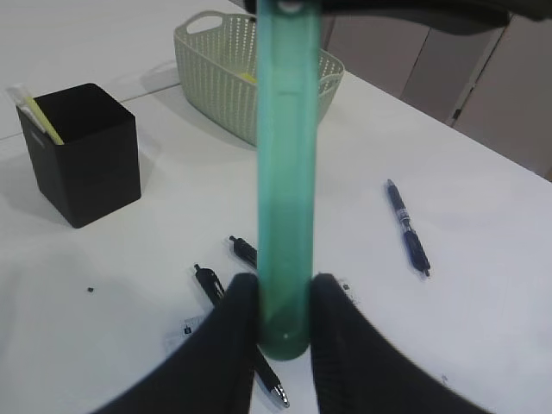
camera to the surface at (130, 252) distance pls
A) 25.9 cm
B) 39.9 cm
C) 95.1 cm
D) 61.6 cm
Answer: B
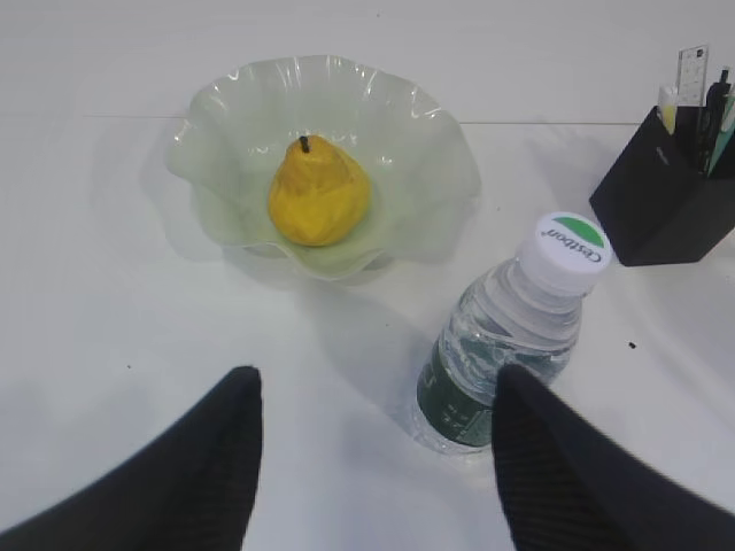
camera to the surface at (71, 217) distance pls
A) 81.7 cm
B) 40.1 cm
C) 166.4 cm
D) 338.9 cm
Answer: B
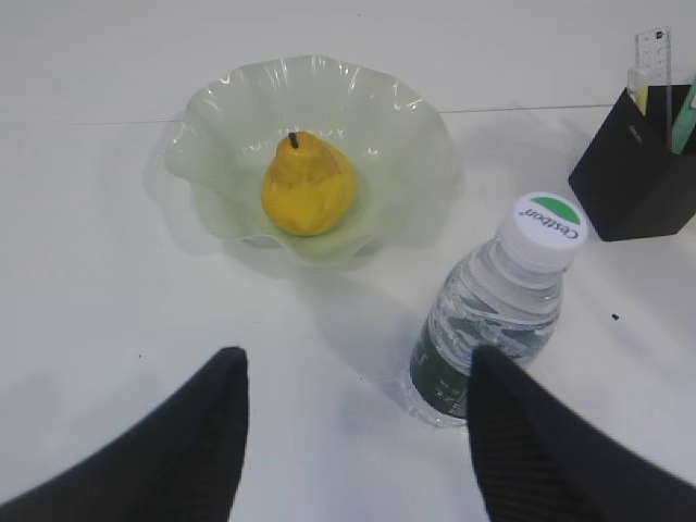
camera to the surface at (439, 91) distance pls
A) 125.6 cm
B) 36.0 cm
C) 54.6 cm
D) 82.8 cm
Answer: C
